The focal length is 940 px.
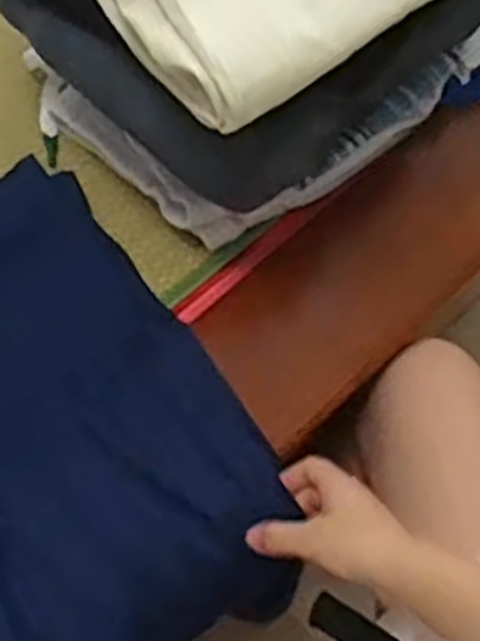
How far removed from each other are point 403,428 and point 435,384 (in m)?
0.039

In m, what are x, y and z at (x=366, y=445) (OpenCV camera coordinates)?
(0.095, 0.093, 0.728)

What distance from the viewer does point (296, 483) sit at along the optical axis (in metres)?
0.645

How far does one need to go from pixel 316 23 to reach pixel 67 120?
0.283 metres

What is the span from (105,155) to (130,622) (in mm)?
363

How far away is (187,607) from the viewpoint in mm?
620

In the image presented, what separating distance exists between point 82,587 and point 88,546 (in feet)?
0.083

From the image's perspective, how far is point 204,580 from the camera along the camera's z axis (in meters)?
0.628

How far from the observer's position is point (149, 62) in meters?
0.577

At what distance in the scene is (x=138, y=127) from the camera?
66.0cm

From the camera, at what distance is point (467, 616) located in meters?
0.505

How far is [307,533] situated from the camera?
0.584m

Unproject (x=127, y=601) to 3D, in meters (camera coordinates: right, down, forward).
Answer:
(-0.072, 0.178, 0.613)

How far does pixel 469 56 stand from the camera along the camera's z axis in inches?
29.62

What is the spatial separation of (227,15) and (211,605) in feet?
1.222

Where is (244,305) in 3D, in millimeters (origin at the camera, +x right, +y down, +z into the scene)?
(3, -13, 793)

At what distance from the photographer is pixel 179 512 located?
2.079ft
